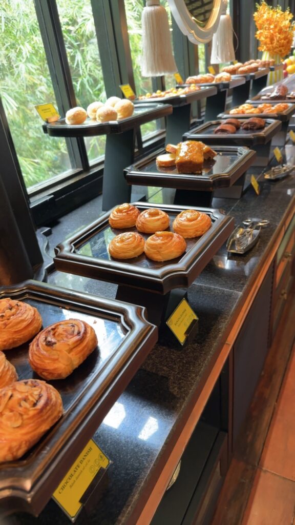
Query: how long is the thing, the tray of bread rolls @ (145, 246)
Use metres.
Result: 0.352m
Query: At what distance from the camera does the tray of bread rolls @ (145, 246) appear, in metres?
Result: 1.039m
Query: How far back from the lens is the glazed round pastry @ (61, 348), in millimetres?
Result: 798mm
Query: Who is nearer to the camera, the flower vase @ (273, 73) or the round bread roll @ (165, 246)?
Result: the round bread roll
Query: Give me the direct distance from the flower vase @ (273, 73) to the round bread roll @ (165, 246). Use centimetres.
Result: 232.0cm
